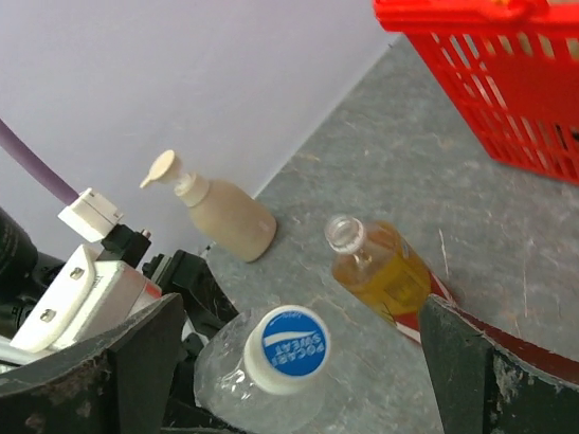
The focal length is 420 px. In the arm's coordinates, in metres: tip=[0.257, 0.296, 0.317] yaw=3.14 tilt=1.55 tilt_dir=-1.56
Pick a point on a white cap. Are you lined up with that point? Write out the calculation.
White cap: at (288, 348)
Spot straight below the gripper: (315, 315)
Error right in the picture ≈ -0.011 m
Error up in the picture ≈ -0.012 m
Picture right, in the arm's axes = (cos(yaw), sin(yaw)) = (cos(3.14), sin(3.14)) = (-1.000, 0.002)
Picture up, in the arm's axes = (-sin(yaw), cos(yaw)) = (-0.002, -1.000)
Move = error right × picture right + error up × picture up = -0.011 × (-1.000, 0.002) + (-0.012) × (-0.002, -1.000) = (0.011, 0.012) m
New position = tip + move = (0.257, 0.296) + (0.011, 0.012) = (0.268, 0.308) m
Distance to move = √(0.011² + 0.012²) = 0.016 m
Lined up (within 0.02 m)? 0.016 < 0.02, so yes
